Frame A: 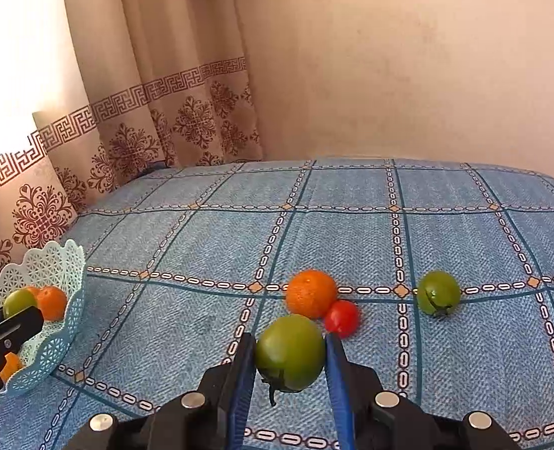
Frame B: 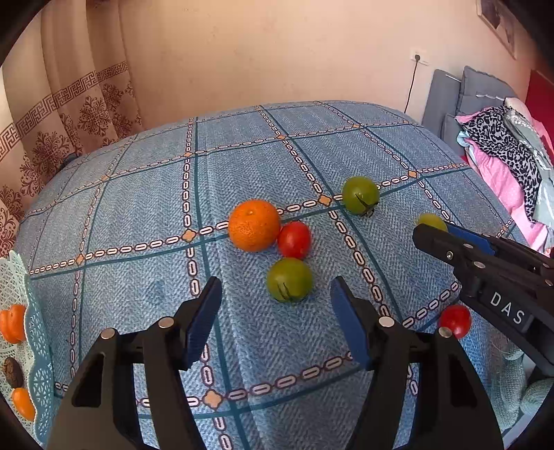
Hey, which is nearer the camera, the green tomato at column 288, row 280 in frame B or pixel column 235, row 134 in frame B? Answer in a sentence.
The green tomato at column 288, row 280 in frame B is closer to the camera.
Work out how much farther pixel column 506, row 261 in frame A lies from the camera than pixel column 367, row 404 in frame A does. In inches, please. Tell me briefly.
by 6.2 inches
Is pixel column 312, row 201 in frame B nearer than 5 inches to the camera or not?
No.
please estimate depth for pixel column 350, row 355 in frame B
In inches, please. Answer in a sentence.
It's 4.4 inches away.
